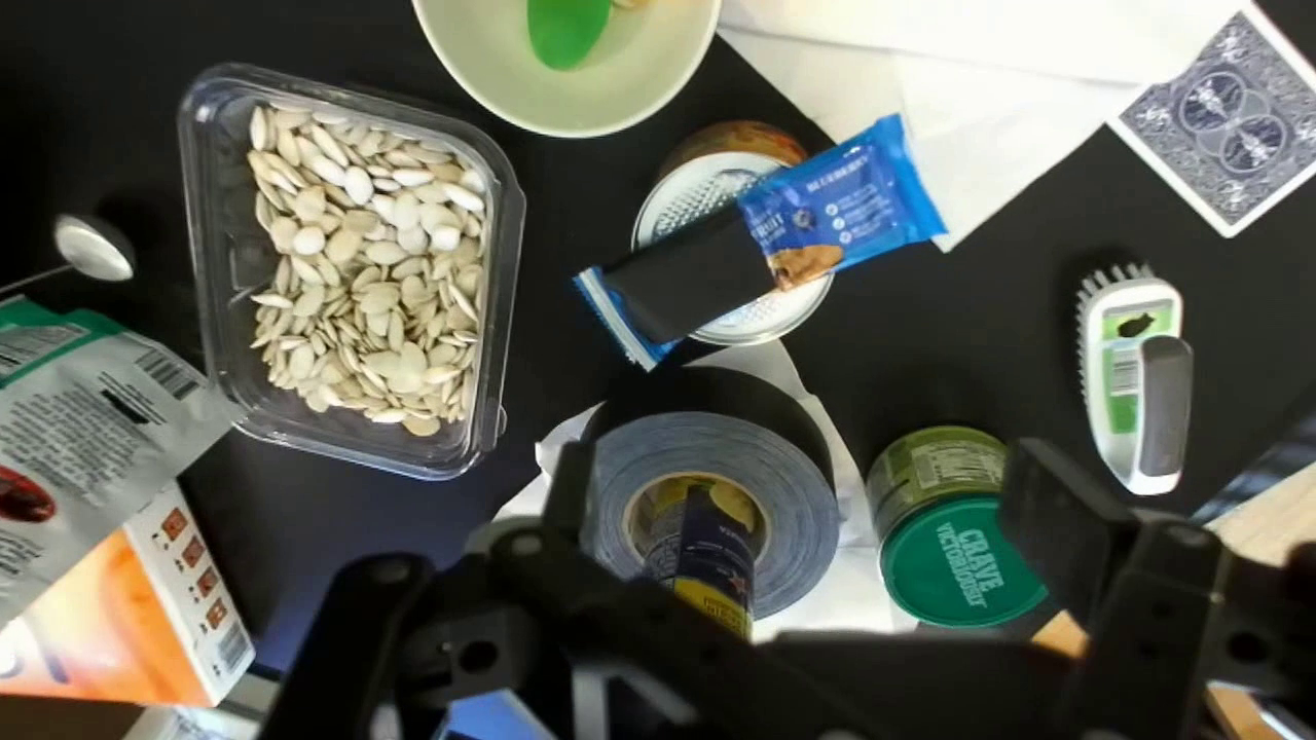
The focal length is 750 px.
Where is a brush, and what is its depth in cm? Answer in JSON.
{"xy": [1123, 385], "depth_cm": 35.4}
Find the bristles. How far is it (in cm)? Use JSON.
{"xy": [1086, 329], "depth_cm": 35.1}
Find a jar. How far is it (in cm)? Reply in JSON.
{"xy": [934, 468], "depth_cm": 38.3}
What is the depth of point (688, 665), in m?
0.083
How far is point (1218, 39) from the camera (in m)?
0.306
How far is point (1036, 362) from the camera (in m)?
0.388
